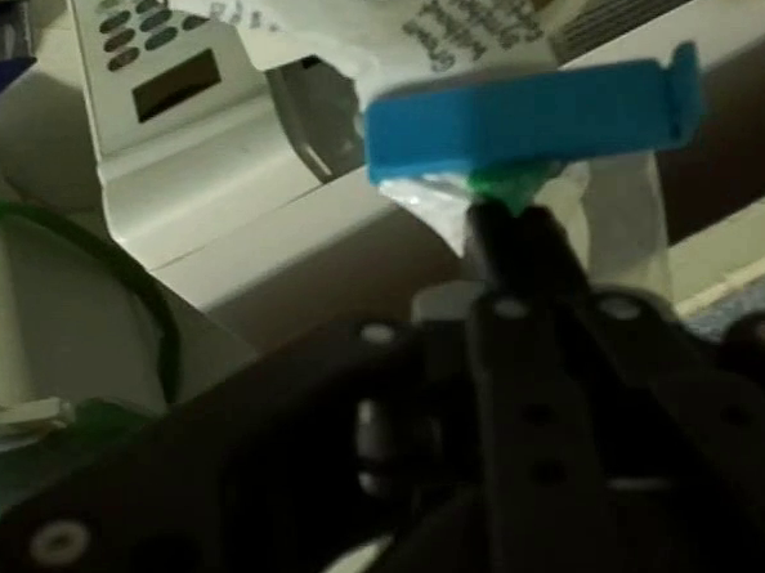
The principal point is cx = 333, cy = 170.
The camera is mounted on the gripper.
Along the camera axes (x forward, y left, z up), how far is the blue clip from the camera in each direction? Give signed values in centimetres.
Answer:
(15.3, -3.0, 0.8)
